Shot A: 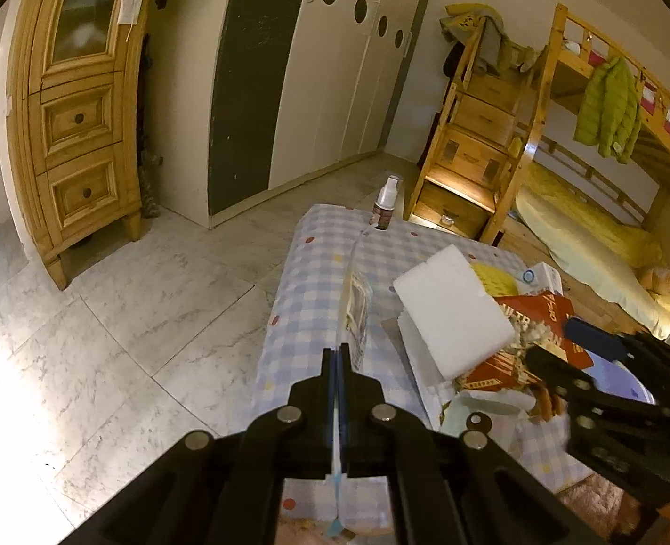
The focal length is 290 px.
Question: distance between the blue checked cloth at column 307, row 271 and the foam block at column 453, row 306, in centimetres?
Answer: 19.8 cm

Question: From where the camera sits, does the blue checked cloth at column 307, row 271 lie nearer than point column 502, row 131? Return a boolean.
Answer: true

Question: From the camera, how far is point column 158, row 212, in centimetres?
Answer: 111.8 cm

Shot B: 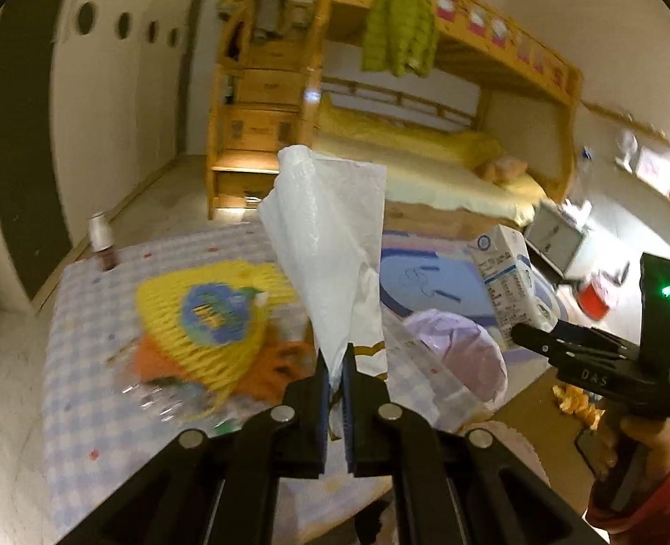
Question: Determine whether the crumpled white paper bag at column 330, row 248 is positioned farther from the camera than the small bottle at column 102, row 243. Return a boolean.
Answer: false

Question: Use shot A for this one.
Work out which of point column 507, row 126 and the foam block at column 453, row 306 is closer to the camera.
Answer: the foam block at column 453, row 306

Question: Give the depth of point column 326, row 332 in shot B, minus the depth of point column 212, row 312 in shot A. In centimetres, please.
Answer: -69.1 cm

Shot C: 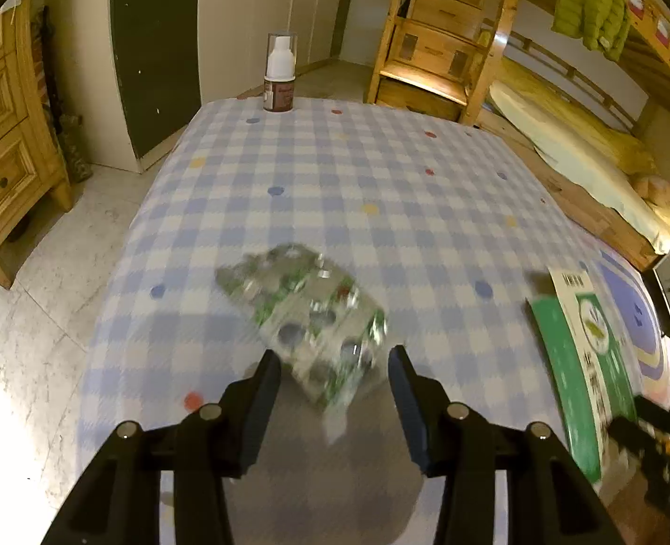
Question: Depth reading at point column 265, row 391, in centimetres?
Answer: 9.5 cm

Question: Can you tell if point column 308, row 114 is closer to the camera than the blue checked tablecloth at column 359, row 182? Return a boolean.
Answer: false

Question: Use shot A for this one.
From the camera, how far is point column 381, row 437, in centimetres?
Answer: 7.1 cm

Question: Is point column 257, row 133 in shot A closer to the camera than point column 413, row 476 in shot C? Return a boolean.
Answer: false

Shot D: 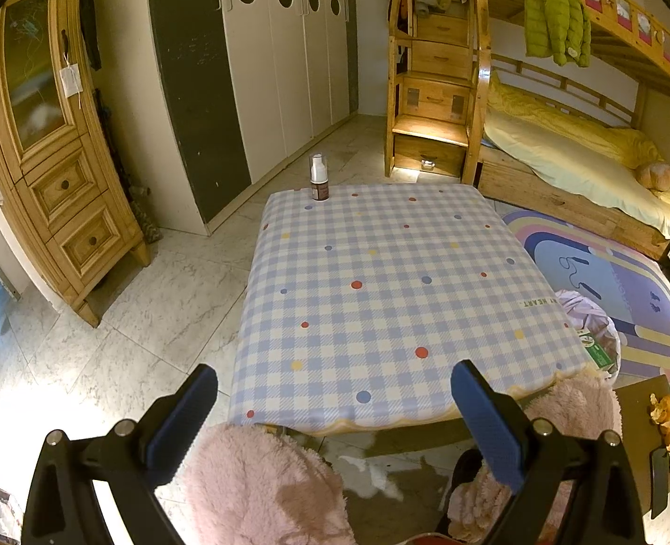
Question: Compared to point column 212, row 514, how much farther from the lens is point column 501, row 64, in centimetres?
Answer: 158.7 cm

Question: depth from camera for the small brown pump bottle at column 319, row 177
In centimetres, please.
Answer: 52.2 cm

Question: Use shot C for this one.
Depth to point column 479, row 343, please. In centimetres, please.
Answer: 14.7 cm

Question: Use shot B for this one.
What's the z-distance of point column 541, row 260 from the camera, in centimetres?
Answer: 160.6 cm

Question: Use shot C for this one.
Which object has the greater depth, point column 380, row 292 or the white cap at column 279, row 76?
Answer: the white cap at column 279, row 76

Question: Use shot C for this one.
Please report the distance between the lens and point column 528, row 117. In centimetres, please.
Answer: 89.2 cm

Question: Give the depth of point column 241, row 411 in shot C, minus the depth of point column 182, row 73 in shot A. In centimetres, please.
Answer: -68.4 cm

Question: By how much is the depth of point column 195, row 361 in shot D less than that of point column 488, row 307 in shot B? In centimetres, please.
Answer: 38.5 cm

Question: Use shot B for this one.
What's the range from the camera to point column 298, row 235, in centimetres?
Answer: 11.3 cm

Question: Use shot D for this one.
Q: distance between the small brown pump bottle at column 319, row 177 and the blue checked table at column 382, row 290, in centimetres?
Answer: 26.1 cm

